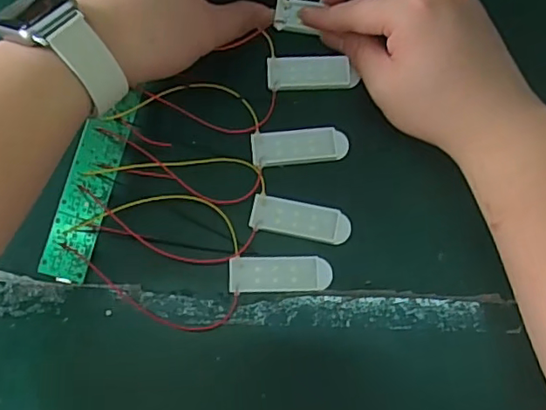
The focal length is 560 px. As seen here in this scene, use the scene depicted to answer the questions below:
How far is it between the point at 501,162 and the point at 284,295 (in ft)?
0.450

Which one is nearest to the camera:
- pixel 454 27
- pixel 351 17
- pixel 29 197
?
pixel 29 197

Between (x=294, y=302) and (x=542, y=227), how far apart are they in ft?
0.448

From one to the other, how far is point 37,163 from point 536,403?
0.283 metres

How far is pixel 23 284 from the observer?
0.323 meters

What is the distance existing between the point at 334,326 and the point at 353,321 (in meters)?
0.011

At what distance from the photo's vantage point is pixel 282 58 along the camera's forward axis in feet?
1.162

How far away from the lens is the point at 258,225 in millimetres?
327

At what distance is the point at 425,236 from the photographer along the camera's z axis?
13.03 inches

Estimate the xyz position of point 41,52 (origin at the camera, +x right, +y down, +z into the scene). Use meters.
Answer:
(-0.104, -0.068, 0.252)

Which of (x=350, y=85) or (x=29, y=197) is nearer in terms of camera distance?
(x=29, y=197)

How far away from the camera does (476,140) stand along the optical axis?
29.2cm

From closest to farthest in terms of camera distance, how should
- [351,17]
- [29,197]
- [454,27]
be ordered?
[29,197], [454,27], [351,17]

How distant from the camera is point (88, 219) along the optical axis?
1.062 feet

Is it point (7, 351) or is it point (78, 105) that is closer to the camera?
point (78, 105)

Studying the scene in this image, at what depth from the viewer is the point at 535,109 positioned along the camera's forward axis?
0.979ft

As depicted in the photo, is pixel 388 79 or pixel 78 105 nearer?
pixel 78 105

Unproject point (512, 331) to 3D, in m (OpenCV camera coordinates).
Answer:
(0.134, 0.071, 0.315)

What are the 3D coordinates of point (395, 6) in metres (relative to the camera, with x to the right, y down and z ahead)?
(0.066, -0.106, 0.301)

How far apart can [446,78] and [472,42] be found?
0.028 metres

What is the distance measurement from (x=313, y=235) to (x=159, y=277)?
0.093 metres

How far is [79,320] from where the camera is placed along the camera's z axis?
319 mm

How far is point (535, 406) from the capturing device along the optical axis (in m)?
0.301
